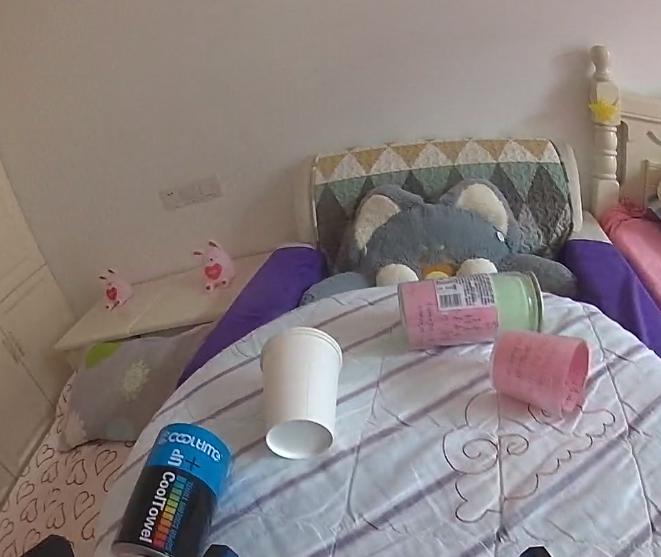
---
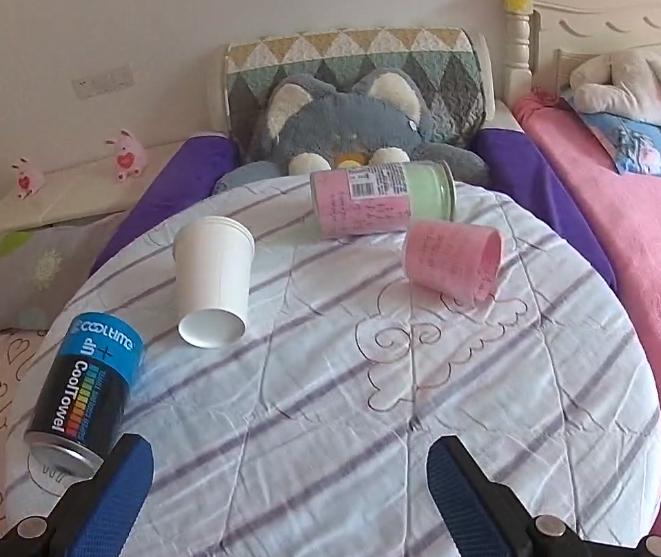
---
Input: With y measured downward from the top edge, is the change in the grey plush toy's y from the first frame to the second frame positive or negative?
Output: Negative
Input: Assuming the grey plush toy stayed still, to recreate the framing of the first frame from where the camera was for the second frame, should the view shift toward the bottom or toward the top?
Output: Toward the top
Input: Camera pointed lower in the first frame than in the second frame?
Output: No
